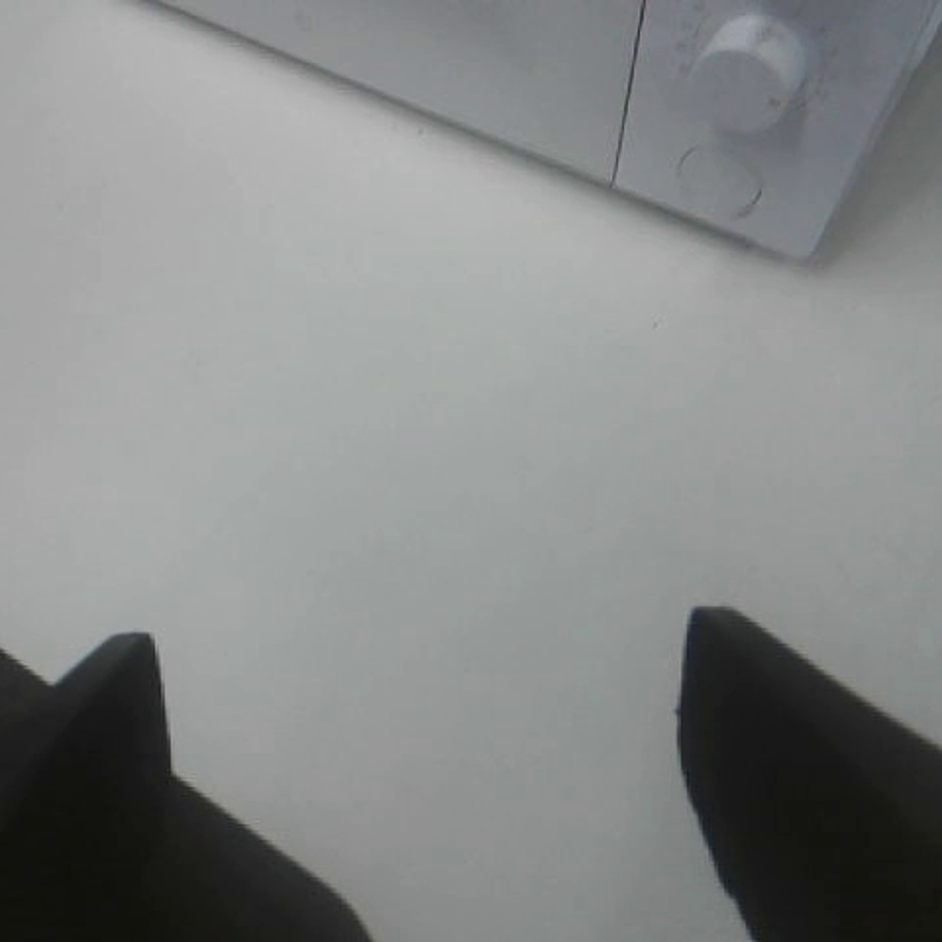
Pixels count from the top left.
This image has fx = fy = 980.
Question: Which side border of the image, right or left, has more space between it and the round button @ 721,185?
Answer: left

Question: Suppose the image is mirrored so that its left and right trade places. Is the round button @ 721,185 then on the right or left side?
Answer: left

